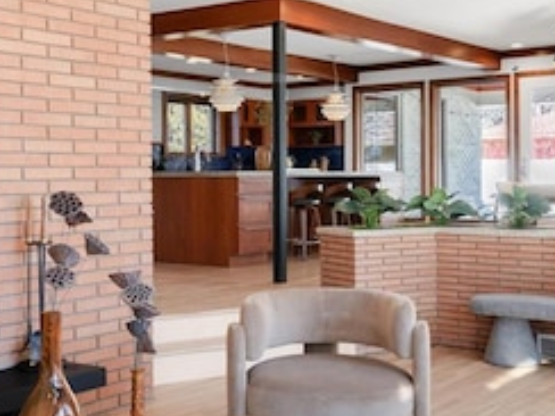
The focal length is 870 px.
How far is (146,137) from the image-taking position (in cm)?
471

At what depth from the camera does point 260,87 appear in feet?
42.2

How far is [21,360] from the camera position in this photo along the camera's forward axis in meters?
4.05

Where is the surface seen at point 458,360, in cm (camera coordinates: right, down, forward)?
(123, 103, 586)

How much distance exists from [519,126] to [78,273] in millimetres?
7737

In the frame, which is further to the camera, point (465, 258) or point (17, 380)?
point (465, 258)

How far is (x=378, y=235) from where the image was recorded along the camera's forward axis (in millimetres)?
6190

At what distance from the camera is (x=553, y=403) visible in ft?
15.4

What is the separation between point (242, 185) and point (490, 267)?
3275mm

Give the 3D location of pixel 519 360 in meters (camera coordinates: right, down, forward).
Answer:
(1.58, 0.99, 5.65)

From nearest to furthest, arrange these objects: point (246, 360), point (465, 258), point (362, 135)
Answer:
point (246, 360) < point (465, 258) < point (362, 135)

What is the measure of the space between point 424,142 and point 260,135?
3.04 m

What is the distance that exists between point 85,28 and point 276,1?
274 centimetres

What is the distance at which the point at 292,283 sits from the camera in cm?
762

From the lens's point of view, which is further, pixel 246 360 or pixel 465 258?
pixel 465 258

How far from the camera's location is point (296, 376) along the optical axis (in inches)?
132

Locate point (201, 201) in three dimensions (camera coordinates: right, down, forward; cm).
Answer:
(-80, -7, 919)

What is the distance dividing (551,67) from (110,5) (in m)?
7.12

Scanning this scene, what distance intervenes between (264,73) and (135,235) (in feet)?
22.4

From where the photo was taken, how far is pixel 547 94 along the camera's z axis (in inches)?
418

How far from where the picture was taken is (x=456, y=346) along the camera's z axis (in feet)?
20.8

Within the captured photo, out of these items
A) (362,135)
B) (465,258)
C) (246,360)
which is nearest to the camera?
(246,360)
